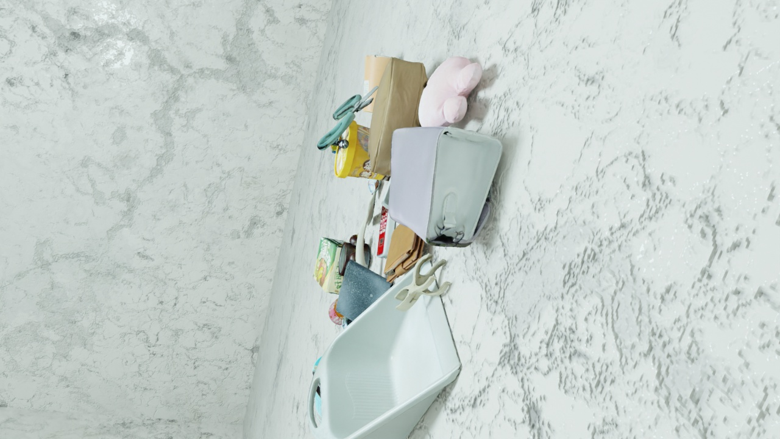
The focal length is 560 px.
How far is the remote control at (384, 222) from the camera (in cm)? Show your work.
Opposite edges: (389, 189), (381, 258)
True size parallel to the image plane ≈ 13.5 cm
Apparent size = sqrt((389 - 381)^2 + (258 - 189)^2) = 69 px
Distance = focal length * true size / apparent size = 560 * 13.5 / 69 = 109.6 cm
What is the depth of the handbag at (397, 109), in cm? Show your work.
Opposite edges: (406, 60), (385, 176)
True size parallel to the image plane ≈ 21.0 cm
Apparent size = sqrt((406 - 385)^2 + (176 - 60)^2) = 118 px
Distance = focal length * true size / apparent size = 560 * 21.0 / 118 = 99.7 cm
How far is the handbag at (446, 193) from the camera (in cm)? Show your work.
Opposite edges: (448, 126), (449, 246)
True size parallel to the image plane ≈ 16.1 cm
Apparent size = sqrt((449 - 448)^2 + (246 - 126)^2) = 120 px
Distance = focal length * true size / apparent size = 560 * 16.1 / 120 = 75.1 cm
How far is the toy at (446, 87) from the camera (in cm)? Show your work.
Opposite edges: (463, 56), (432, 127)
True size parallel to the image plane ≈ 11.2 cm
Apparent size = sqrt((463 - 432)^2 + (127 - 56)^2) = 77 px
Distance = focal length * true size / apparent size = 560 * 11.2 / 77 = 81.5 cm
